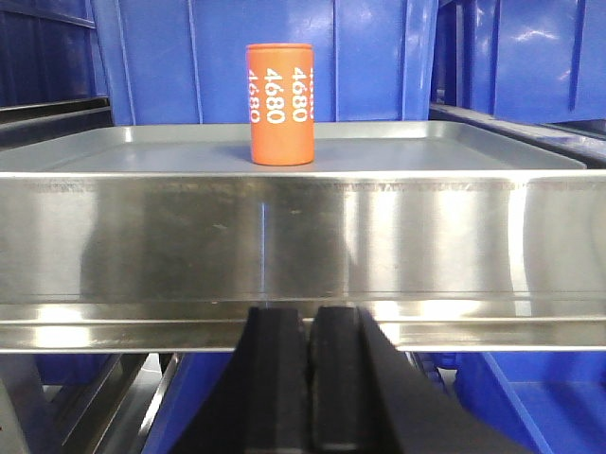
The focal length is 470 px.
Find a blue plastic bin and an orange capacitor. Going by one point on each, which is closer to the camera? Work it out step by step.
Blue plastic bin: at (173, 54), depth ≈ 45.0 cm
Orange capacitor: at (280, 66), depth ≈ 30.2 cm
Compare the depths: 30.2 < 45.0
Closer to the camera: orange capacitor
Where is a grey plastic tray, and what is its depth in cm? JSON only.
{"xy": [377, 146], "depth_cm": 42.4}
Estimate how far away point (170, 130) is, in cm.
46.6
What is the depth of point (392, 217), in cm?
23.2
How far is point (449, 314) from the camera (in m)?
0.251
